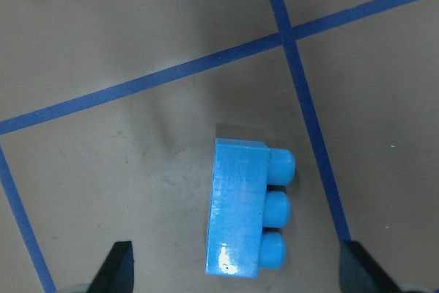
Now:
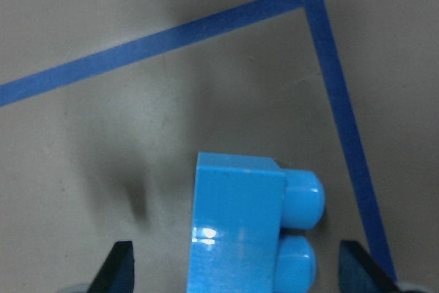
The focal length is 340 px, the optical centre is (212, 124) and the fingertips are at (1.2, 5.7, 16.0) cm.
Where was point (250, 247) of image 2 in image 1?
[249, 194]
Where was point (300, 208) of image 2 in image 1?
[280, 171]
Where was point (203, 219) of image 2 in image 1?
[220, 177]
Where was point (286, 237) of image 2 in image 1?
[271, 191]
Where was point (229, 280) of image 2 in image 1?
[236, 215]
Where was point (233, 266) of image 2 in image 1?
[238, 206]
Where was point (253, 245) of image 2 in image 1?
[250, 193]
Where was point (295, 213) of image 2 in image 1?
[277, 174]
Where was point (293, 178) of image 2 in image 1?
[276, 153]
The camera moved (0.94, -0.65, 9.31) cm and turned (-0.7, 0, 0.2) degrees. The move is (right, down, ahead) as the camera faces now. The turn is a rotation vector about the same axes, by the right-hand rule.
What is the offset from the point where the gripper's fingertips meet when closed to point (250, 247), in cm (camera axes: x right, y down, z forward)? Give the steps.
Match in image 1: (249, 194)
Lens distortion: small
Without the rotation = (249, 194) rotated by (0.7, 0, -0.2) degrees = (249, 190)
Disparity in y = 190 - 247 = -57 px
Pixels from centre = 190 - 124 = 66 px
Depth = (focal length × move down - pixels from centre × move ahead) / disparity = (340 × (-0.65) - 66 × 9.31) / (-57) = (-221 - 614.46) / (-57) = -835.46 / (-57) = 14.7 cm
Right of the camera = (x - centre x) × depth / focal length = (250 - 212) × 14.7 / 340 = 1.6 cm
Down from the camera = (y - centre y) × depth / focal length = (247 - 124) × 14.7 / 340 = 5.3 cm
Offset = (right, down, depth) - fingertips = (1.6, 5.3, 14.7) - (1.2, 5.7, 16.0) = (0.4, -0.4, -1.3) cm
If I closed now, would that point be between the fingertips? yes
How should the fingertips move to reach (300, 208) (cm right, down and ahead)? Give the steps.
Match in image 1: (280, 171)
Lens distortion: small
Without the rotation = (280, 171) rotated by (0.7, 0, -0.2) degrees = (280, 167)
Disparity in y = 167 - 208 = -41 px
Pixels from centre = 167 - 124 = 43 px
Depth = (focal length × move down - pixels from centre × move ahead) / disparity = (340 × (-0.65) - 43 × 9.31) / (-41) = (-221 - 400.33) / (-41) = -621.33 / (-41) = 15.2 cm
Right of the camera = (x - centre x) × depth / focal length = (300 - 212) × 15.2 / 340 = 3.9 cm
Down from the camera = (y - centre y) × depth / focal length = (208 - 124) × 15.2 / 340 = 3.8 cm
Offset = (right, down, depth) - fingertips = (3.9, 3.8, 15.2) - (1.2, 5.7, 16.0) = (2.7, -1.9, -0.8) cm
If I closed now, would that point be between the fingertips? no
